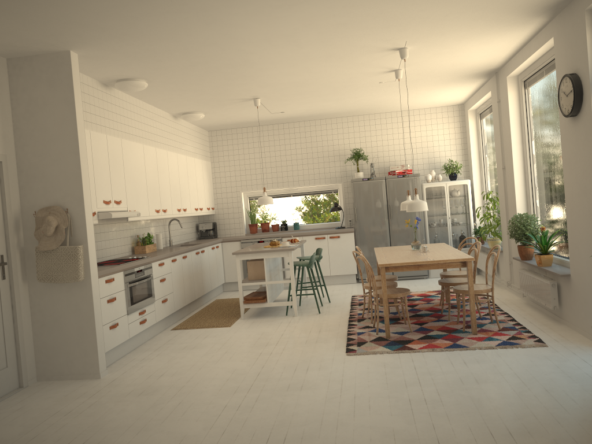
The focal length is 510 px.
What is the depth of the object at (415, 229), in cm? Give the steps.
Edges: (415, 217), (419, 249)
True size: about 37.5 cm
Size in pixels = sqrt((419 - 415)^2 + (249 - 217)^2) = 32 px
Distance = focal length * true size / size in pixels = 510 * 37.5 / 32 = 597.7 cm
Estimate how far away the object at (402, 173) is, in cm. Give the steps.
Edges: (388, 173), (412, 171)
True size: about 42.0 cm
Size in pixels = sqrt((412 - 388)^2 + (173 - 171)^2) = 24 px
Distance = focal length * true size / size in pixels = 510 * 42.0 / 24 = 892.5 cm
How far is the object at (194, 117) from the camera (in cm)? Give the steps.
Edges: (180, 117), (204, 115)
True size: about 36.3 cm
Size in pixels = sqrt((204 - 180)^2 + (117 - 115)^2) = 24 px
Distance = focal length * true size / size in pixels = 510 * 36.3 / 24 = 771.4 cm
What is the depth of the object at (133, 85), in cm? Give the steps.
Edges: (114, 84), (148, 86)
True size: about 37.3 cm
Size in pixels = sqrt((148 - 114)^2 + (86 - 84)^2) = 34 px
Distance = focal length * true size / size in pixels = 510 * 37.3 / 34 = 559.5 cm
